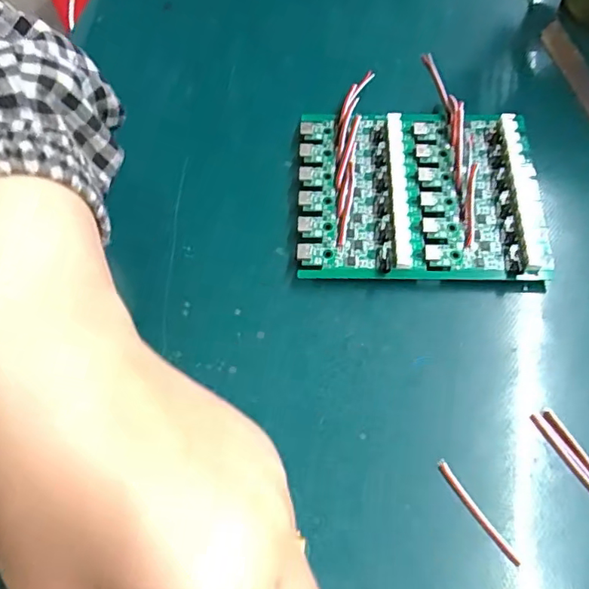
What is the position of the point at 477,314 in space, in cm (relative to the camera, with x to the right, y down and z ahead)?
(9.1, 1.0, 26.2)

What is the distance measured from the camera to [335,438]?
0.770ft

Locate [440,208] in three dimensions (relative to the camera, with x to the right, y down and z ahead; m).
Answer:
(0.076, -0.045, 0.275)

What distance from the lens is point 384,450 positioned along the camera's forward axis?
0.759ft

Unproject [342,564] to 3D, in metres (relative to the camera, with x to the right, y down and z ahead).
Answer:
(0.019, 0.109, 0.213)

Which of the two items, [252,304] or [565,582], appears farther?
[252,304]

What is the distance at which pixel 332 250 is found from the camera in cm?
26.6

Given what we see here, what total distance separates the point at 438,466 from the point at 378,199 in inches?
5.23

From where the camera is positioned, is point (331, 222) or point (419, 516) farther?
point (331, 222)

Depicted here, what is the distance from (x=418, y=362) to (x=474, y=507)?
0.065 m

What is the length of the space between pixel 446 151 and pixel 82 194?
0.188 metres

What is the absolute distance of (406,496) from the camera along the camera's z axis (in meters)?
0.223

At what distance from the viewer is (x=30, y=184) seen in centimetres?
18.8

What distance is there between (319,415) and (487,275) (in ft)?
0.346

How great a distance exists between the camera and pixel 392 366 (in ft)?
0.812

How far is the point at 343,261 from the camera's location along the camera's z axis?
263 millimetres

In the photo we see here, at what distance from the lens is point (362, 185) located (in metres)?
0.281

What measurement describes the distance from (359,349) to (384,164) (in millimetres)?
101

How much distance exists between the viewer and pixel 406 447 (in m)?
0.231
